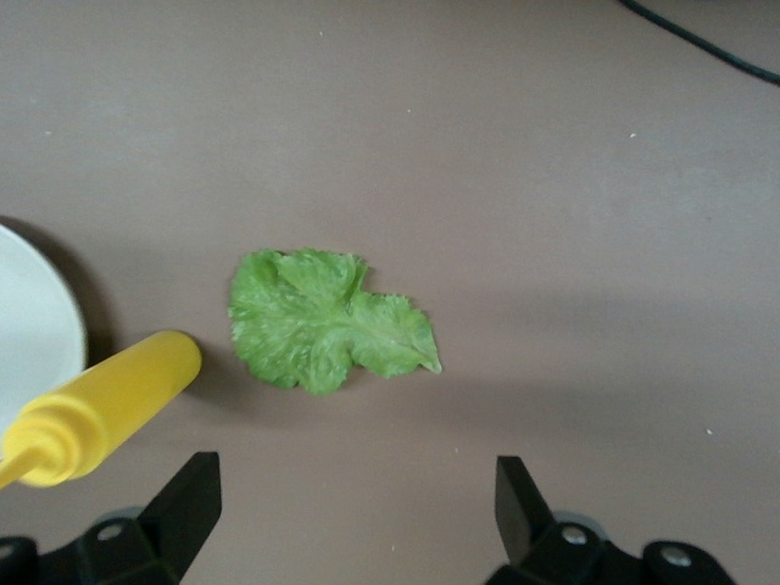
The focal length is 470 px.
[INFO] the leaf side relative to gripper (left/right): Left
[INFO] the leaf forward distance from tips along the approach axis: 8 inches
